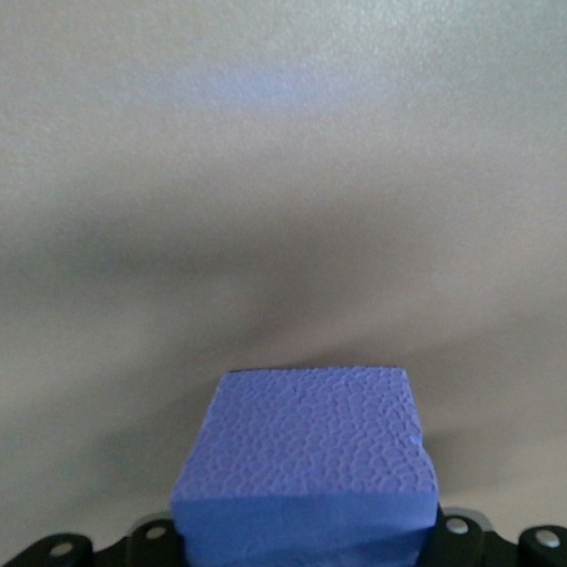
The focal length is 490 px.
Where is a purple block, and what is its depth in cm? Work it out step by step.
Position in the image: (306, 491)
Edges: (177, 483), (436, 483)
Apparent size = 436 - 177 = 259 px
True size ≈ 6.0 cm
Depth = focal length * true size / apparent size = 490 * 6.0 / 259 = 11.4 cm
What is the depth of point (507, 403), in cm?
16.8
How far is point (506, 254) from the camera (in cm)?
14.8
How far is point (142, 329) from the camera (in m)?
0.15
